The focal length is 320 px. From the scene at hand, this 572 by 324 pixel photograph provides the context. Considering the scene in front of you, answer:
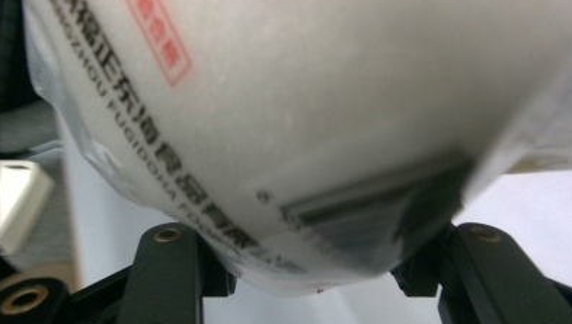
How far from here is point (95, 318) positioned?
0.062 metres

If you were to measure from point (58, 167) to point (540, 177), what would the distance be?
1273 millimetres

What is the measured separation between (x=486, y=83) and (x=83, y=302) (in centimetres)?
7.8

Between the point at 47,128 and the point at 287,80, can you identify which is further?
the point at 47,128

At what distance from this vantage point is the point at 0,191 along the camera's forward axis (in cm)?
92.1

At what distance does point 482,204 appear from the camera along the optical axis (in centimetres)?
17.5

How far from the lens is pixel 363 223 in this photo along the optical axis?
5.1 cm

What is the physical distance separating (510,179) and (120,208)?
230 millimetres

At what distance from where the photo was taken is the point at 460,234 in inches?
2.71

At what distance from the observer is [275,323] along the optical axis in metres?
0.147

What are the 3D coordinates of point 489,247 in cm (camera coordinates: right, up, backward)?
(4.2, -1.8, -6.5)

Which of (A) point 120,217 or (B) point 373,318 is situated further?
(A) point 120,217

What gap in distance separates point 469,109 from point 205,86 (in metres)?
0.034

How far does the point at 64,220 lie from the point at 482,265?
117.1cm

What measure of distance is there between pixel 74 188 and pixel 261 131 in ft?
0.666

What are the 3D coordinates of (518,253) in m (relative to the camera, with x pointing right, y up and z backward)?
(0.047, -0.018, -0.063)

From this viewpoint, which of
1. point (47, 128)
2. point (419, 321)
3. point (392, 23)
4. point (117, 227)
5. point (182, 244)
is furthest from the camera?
point (47, 128)

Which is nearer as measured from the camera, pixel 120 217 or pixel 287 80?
pixel 287 80

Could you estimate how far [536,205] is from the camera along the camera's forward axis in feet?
0.568

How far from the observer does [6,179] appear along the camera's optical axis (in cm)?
94.8

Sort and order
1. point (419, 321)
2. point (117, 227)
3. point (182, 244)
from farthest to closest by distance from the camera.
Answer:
point (117, 227), point (419, 321), point (182, 244)

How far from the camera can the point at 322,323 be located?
0.477ft

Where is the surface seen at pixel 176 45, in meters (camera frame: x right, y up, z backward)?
(-0.015, 0.016, -0.043)
